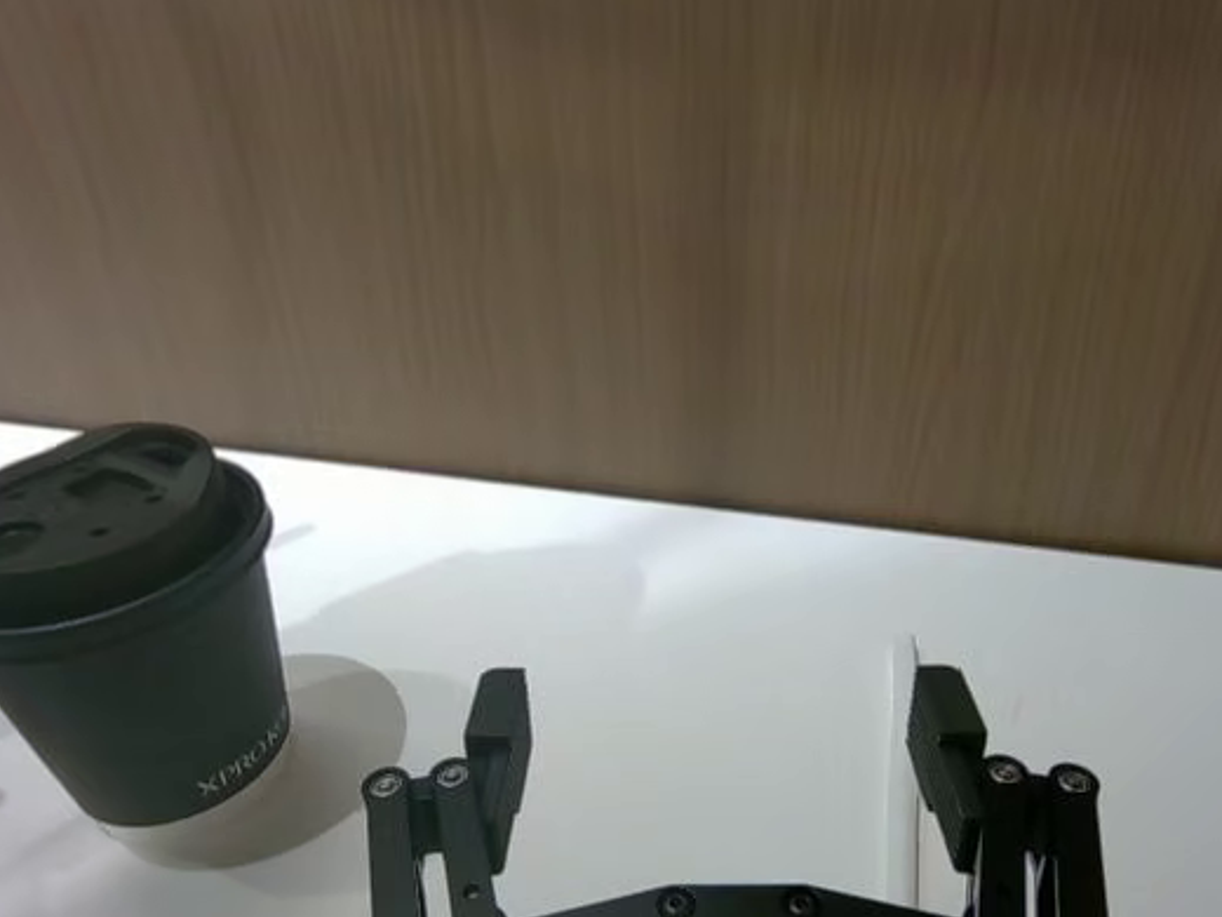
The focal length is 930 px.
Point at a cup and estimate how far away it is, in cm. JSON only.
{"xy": [106, 621], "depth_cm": 22.3}
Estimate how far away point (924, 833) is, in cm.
28.3
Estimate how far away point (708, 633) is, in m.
0.363
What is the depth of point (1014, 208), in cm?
33.3
